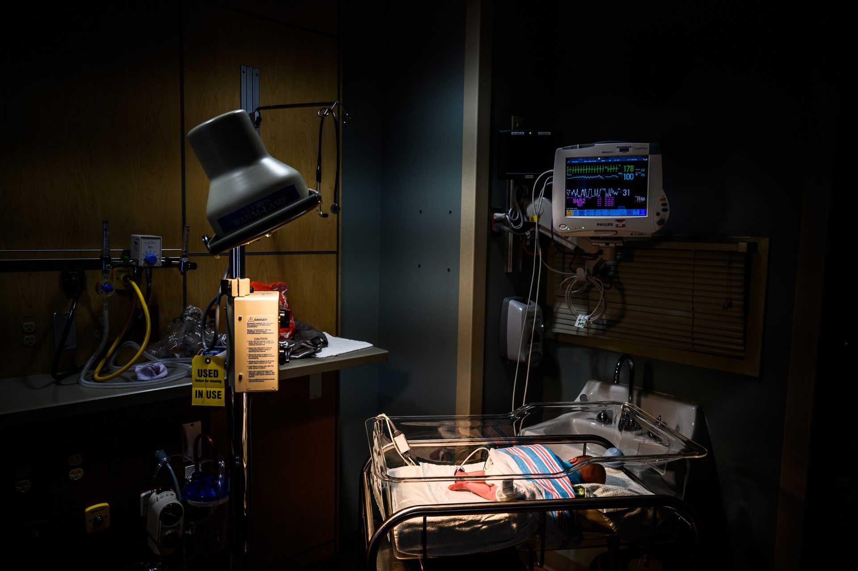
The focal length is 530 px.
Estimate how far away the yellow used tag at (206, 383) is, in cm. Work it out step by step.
Opposite edges: (208, 355), (208, 405)
True size ≈ 14.3 cm
Size in the image = 405 - 355 = 50 px
Distance = focal length × true size / size in the image = 530 × 14.3 / 50 = 151.6 cm
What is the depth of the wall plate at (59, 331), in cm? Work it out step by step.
Opposite edges: (64, 311), (65, 349)
True size ≈ 14.4 cm
Size in the image = √((65 - 64)² + (349 - 311)²) = 38 px
Distance = focal length × true size / size in the image = 530 × 14.4 / 38 = 200.8 cm
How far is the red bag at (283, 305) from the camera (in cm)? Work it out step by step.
Opposite edges: (272, 283), (283, 339)
True size ≈ 24.7 cm
Size in the image = √((283 - 272)² + (339 - 283)²) = 57 px
Distance = focal length × true size / size in the image = 530 × 24.7 / 57 = 229.7 cm
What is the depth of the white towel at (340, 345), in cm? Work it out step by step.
Opposite edges: (322, 333), (372, 345)
True size ≈ 23.2 cm
Size in the image = √((372 - 322)² + (345 - 333)²) = 51 px
Distance = focal length × true size / size in the image = 530 × 23.2 / 51 = 241.1 cm
